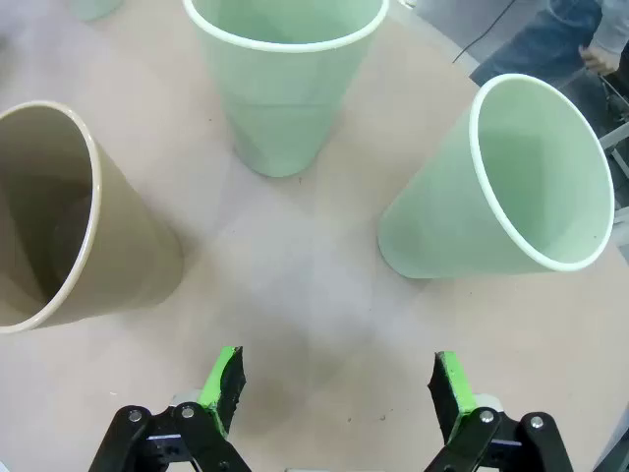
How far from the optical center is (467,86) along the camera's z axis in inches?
12.00

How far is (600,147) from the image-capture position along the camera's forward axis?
0.409 feet

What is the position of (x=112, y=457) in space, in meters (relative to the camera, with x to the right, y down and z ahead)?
(-0.050, 0.052, 0.066)

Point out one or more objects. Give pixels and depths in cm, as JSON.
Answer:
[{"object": "tan-brown cup", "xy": [69, 217], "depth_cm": 23.8}, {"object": "beige table", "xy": [296, 285], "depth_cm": 25.5}]

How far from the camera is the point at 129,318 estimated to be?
9.27 inches

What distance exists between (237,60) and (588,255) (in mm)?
160

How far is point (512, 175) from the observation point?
17.9cm

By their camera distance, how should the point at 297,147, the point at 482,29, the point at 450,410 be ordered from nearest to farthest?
the point at 450,410 → the point at 297,147 → the point at 482,29

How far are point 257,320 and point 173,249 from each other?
79 mm

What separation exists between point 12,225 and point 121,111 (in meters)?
0.168

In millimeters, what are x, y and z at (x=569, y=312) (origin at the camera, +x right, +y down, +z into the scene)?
(251, 63, 280)

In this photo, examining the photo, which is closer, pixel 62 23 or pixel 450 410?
pixel 450 410

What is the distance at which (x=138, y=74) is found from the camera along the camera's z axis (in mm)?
267

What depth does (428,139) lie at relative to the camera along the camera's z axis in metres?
0.288

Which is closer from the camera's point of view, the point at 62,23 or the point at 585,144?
the point at 585,144

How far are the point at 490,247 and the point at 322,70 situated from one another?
93 mm

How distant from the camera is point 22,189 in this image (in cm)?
13.1

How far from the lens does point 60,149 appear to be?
0.127m
